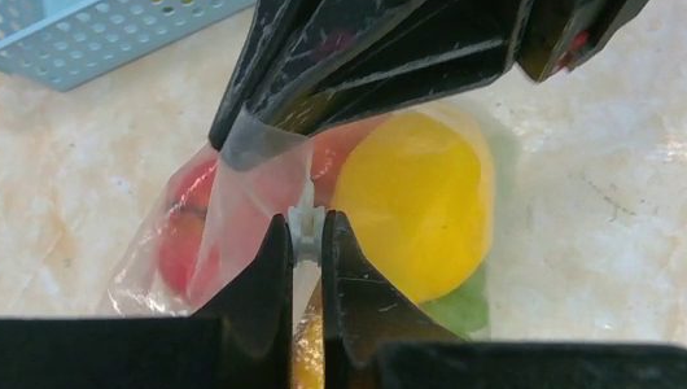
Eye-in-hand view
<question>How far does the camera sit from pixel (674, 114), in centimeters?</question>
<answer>I'd say 31.8 centimetres.</answer>
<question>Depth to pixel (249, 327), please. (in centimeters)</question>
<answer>7.9 centimetres, roughly.</answer>
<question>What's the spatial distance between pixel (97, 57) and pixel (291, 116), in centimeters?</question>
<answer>approx 30.8 centimetres</answer>
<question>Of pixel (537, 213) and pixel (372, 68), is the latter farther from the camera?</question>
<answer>No.</answer>
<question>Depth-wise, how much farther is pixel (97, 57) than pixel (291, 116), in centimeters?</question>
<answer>Just about 24.9 centimetres.</answer>
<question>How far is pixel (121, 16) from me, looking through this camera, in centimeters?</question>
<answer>The camera is 35.1 centimetres from pixel (121, 16).</answer>
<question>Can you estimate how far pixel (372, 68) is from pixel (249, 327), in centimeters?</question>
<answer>Best guess: 7.2 centimetres.</answer>
